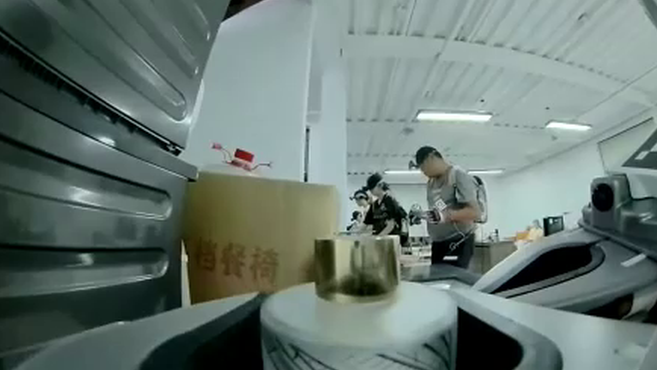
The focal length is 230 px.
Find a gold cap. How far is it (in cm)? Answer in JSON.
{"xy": [353, 267], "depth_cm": 7.4}
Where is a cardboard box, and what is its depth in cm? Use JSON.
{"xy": [252, 232], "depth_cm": 55.0}
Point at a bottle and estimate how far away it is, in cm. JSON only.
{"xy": [359, 346], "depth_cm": 5.6}
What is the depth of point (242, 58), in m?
1.276
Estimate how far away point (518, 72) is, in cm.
231.5
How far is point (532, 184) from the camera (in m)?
4.462
